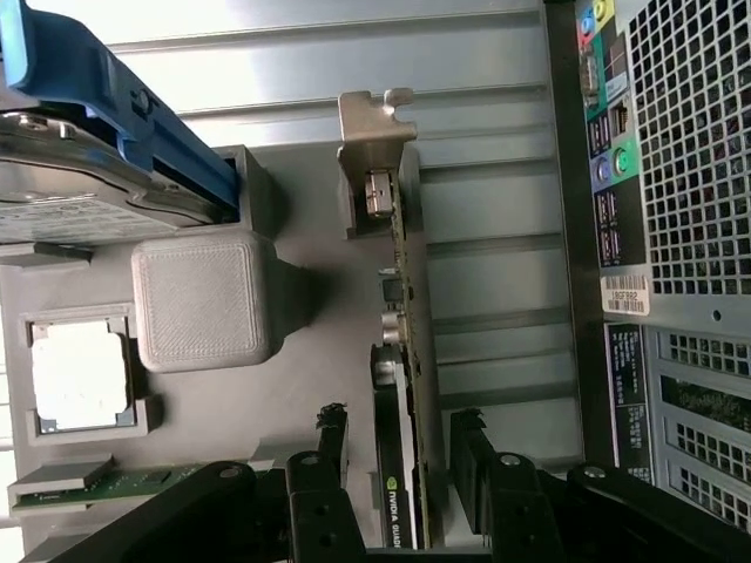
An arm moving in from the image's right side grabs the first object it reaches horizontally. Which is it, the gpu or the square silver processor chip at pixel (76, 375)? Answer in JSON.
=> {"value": "the gpu"}
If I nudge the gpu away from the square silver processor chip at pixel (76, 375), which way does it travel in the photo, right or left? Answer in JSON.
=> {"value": "right"}
